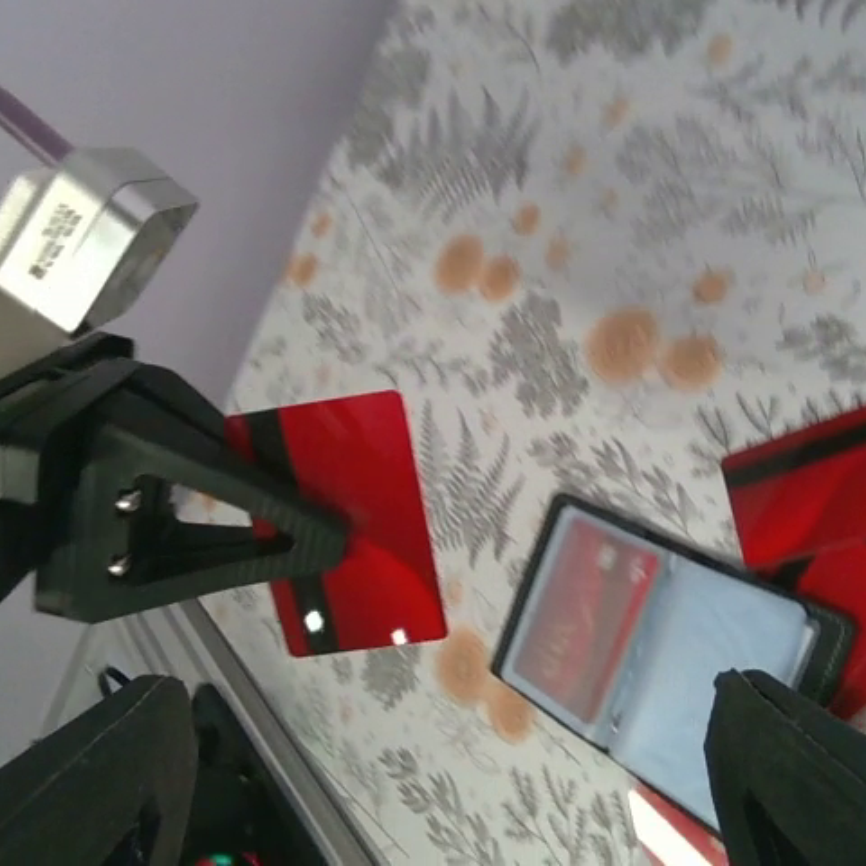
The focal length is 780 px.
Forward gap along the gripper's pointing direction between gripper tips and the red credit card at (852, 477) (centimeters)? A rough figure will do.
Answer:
21 centimeters
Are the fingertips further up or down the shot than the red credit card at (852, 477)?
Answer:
down
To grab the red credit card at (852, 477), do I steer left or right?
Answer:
right
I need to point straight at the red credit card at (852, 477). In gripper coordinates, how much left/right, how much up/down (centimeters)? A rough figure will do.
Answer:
right 16 centimeters, down 8 centimeters
